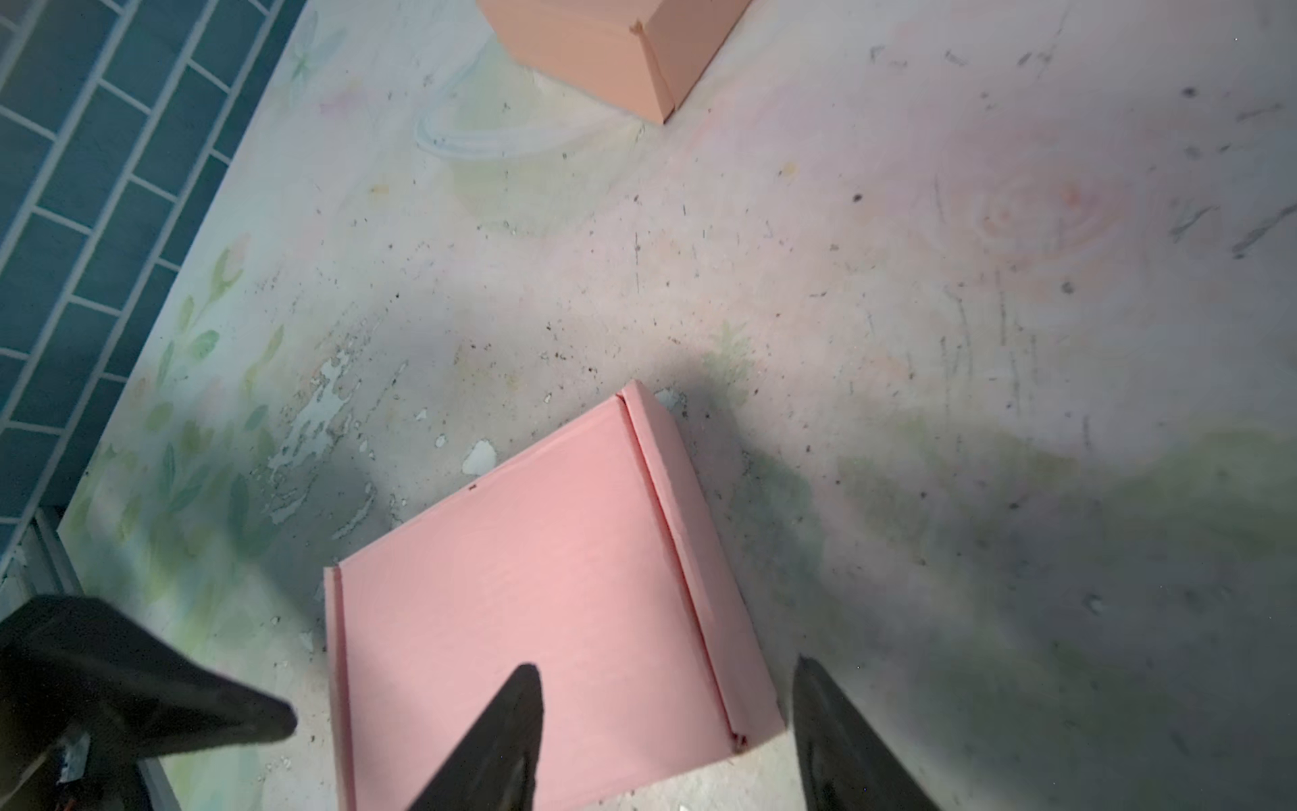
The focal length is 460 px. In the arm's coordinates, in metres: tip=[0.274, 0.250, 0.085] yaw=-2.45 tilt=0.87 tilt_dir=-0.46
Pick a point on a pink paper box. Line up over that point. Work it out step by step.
Pink paper box: pixel (565, 567)
Spot straight below the gripper: (707, 662)
Offset right in the image ≈ -0.046 m
Offset up in the image ≈ 0.023 m
Image right, in the arm's axes = (cos(yaw), sin(yaw)) = (cos(-2.45), sin(-2.45)) = (-0.770, -0.638)
Image up, in the arm's axes = (-sin(yaw), cos(yaw)) = (0.638, -0.770)
Move = offset right * image right + offset up * image up = -0.046 * (-0.770, -0.638) + 0.023 * (0.638, -0.770) = (0.050, 0.012) m
Target = tip + move = (0.274, 0.250) + (0.050, 0.012) = (0.324, 0.262) m
Distance to move = sqrt(0.050^2 + 0.012^2) = 0.051 m
Lined up before moving (within 0.02 m)? 0.051 >= 0.02, so no
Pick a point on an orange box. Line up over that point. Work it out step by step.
Orange box: pixel (632, 52)
Spot straight below the gripper: (707, 662)
Offset right in the image ≈ -0.026 m
Offset up in the image ≈ 0.226 m
Image right, in the arm's axes = (cos(yaw), sin(yaw)) = (cos(-2.45), sin(-2.45)) = (-0.770, -0.638)
Image up, in the arm's axes = (-sin(yaw), cos(yaw)) = (0.638, -0.770)
Move = offset right * image right + offset up * image up = -0.026 * (-0.770, -0.638) + 0.226 * (0.638, -0.770) = (0.164, -0.157) m
Target = tip + move = (0.274, 0.250) + (0.164, -0.157) = (0.438, 0.093) m
Distance to move = sqrt(0.164^2 + (-0.157)^2) = 0.227 m
Lined up before moving (within 0.02 m)? 0.227 >= 0.02, so no
